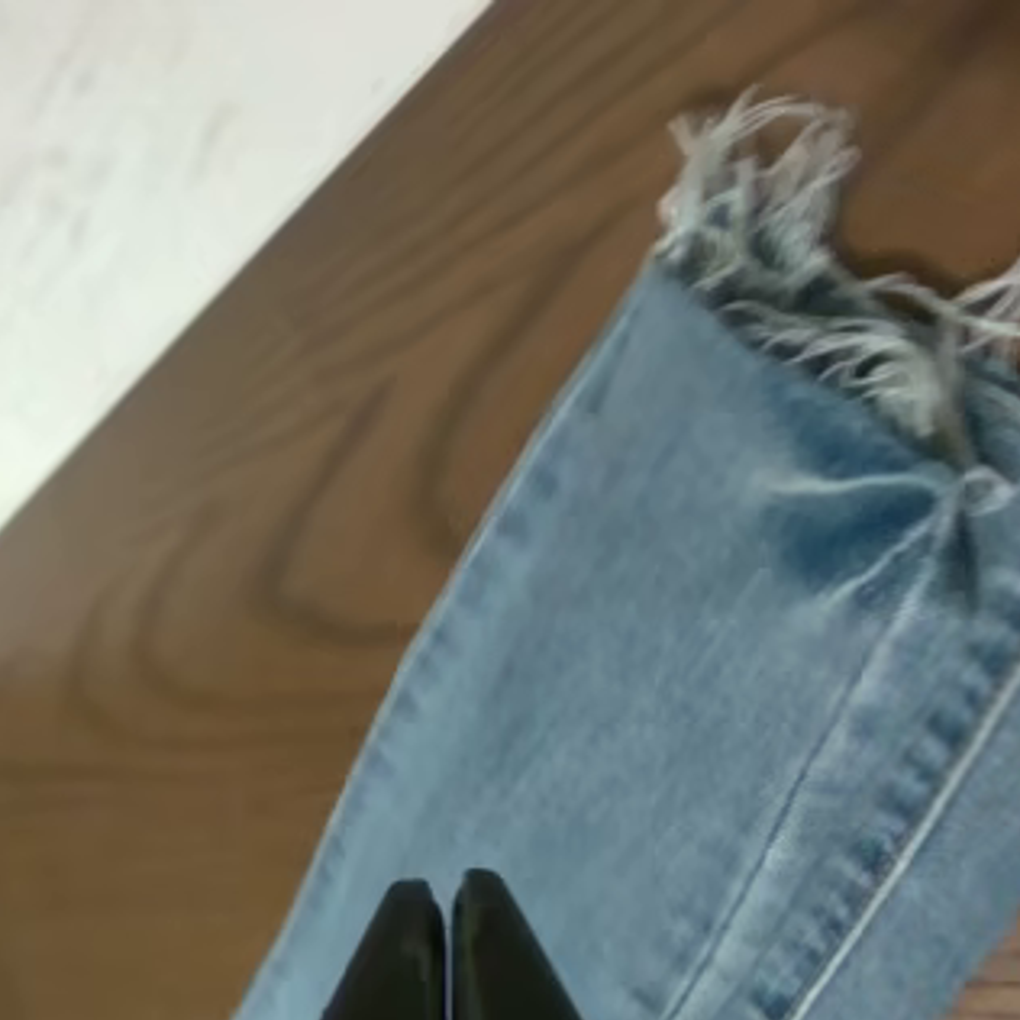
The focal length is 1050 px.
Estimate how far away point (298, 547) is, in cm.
34.6
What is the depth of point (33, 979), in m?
0.64
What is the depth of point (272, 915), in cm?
39.6
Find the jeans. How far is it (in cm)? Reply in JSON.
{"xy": [847, 598], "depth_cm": 20.2}
